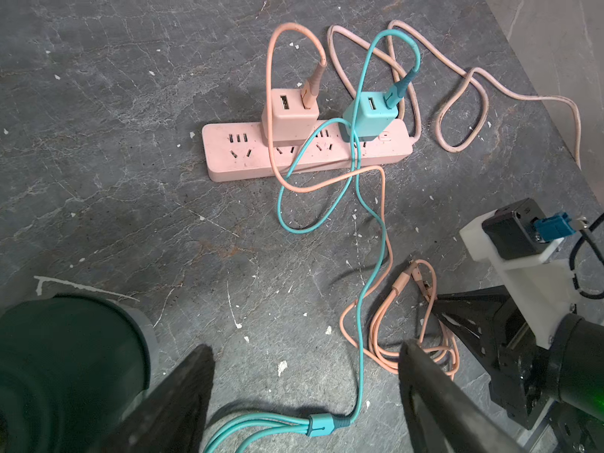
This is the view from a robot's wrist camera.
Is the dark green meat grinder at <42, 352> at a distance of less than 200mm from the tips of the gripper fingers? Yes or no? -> yes
